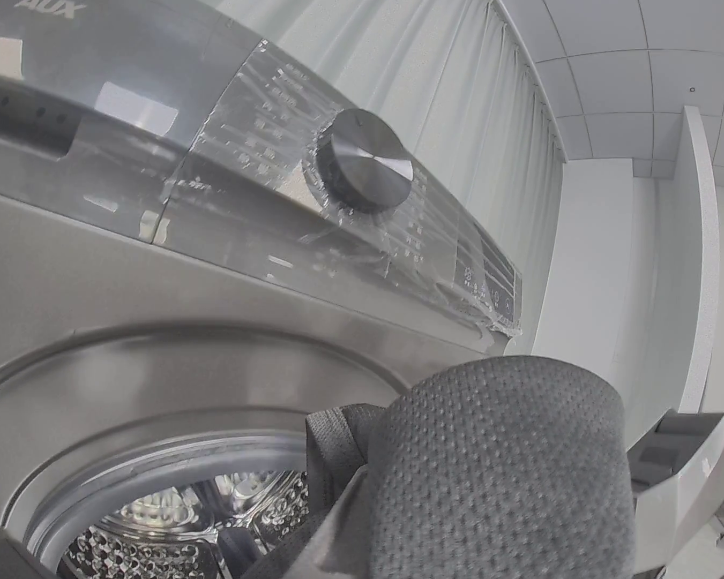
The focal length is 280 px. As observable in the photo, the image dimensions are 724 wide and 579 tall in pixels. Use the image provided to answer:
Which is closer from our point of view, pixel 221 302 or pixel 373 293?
pixel 221 302

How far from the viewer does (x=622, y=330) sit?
1718mm

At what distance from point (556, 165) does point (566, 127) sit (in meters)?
0.396

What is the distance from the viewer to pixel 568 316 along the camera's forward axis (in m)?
2.052

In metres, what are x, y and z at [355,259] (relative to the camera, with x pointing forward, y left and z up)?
(0.161, 0.004, 0.017)

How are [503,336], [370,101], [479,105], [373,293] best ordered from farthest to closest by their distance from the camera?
1. [479,105]
2. [370,101]
3. [503,336]
4. [373,293]

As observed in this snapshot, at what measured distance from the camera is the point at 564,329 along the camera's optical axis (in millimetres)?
2043

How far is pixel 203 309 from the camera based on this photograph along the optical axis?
117mm

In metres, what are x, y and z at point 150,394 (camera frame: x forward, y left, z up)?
(0.111, 0.103, -0.048)

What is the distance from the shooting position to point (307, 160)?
0.436ft

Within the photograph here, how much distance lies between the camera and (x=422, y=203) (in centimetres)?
19.8

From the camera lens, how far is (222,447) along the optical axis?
131 mm

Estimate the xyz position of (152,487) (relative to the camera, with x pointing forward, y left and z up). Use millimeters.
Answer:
(104, 113, -99)

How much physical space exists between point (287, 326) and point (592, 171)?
3.444 meters

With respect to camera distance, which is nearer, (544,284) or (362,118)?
(362,118)

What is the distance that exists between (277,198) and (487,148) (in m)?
1.521

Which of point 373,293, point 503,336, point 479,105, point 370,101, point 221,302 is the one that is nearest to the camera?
point 221,302

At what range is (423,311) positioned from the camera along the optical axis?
20.7 centimetres

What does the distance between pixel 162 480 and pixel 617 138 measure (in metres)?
3.382

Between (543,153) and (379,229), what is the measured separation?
261.7 centimetres

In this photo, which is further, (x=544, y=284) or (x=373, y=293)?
(x=544, y=284)

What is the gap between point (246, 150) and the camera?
113mm

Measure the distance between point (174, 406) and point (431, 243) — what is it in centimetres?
19.1
